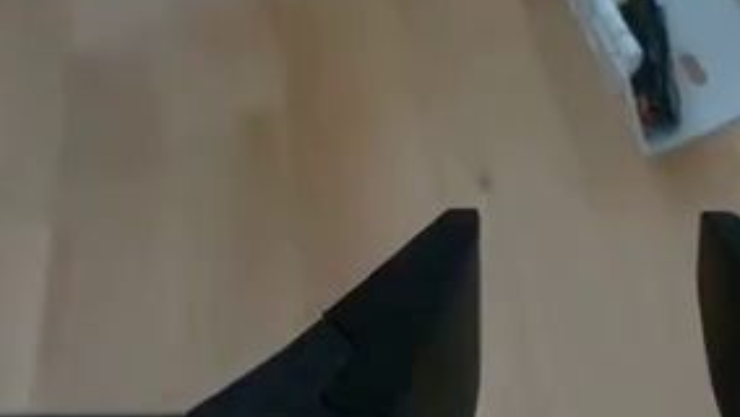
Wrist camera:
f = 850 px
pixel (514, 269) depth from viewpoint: 23.6 cm
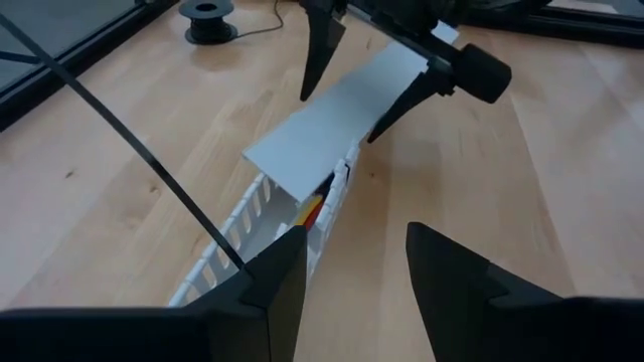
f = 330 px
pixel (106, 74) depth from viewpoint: 35.4 cm
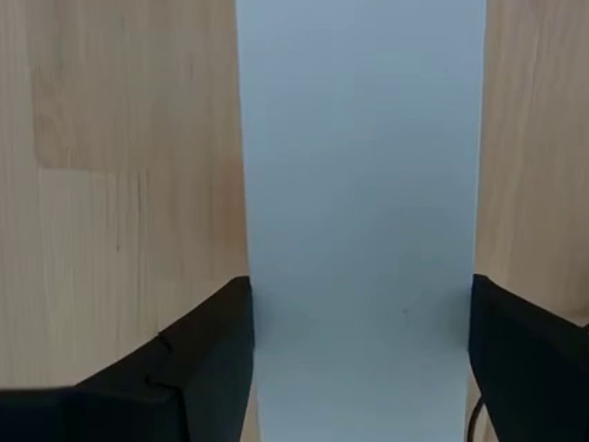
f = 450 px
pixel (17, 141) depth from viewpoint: 16.4 cm
